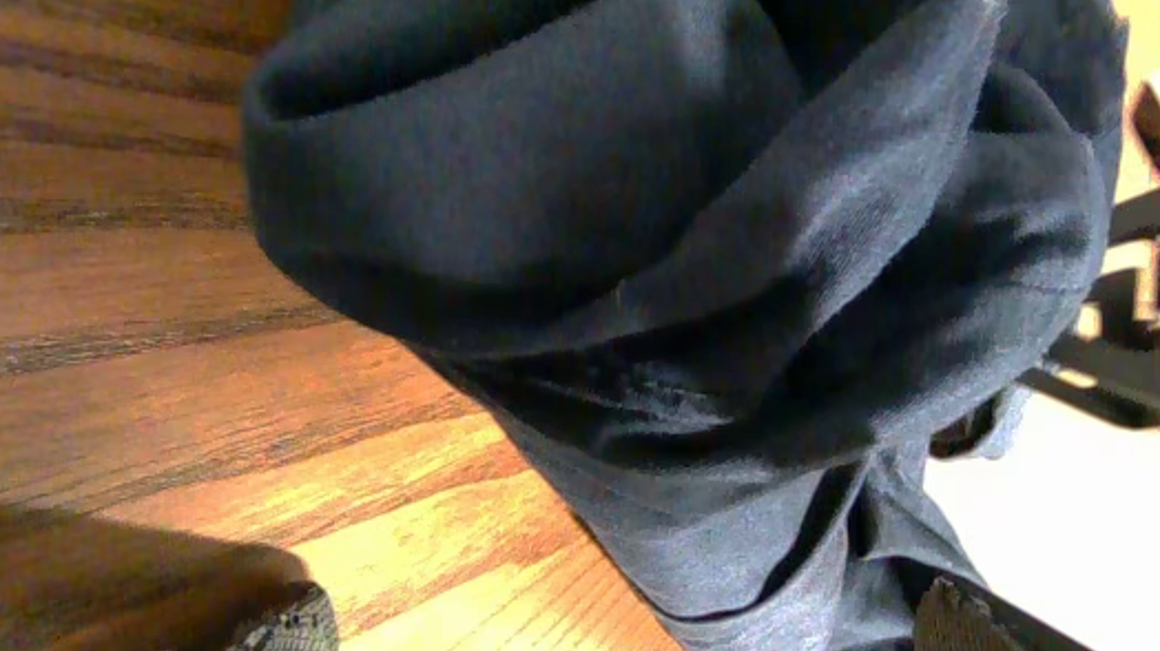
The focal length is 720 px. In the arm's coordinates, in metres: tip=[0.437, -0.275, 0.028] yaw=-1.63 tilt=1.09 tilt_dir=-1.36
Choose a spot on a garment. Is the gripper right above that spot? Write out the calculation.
Garment: at (700, 193)
Going straight down, the gripper lands at: (410, 550)
Offset right in the picture: about -0.011 m, ignoring height (the point only appears right of the landing spot because of the viewpoint)
Offset up in the picture: about 0.054 m
Picture right, in the arm's axes = (cos(yaw), sin(yaw)) = (cos(-1.63), sin(-1.63)) = (-0.059, -0.998)
Picture up, in the arm's axes = (-sin(yaw), cos(yaw)) = (0.998, -0.059)
Move = offset right * picture right + offset up * picture up = -0.011 * (-0.059, -0.998) + 0.054 * (0.998, -0.059) = (0.055, 0.008) m
Goal = tip + move = (0.437, -0.275) + (0.055, 0.008) = (0.492, -0.267) m
Distance to move = sqrt(0.055^2 + 0.008^2) = 0.056 m
Lined up (within 0.02 m)? 0.056 >= 0.02, so no
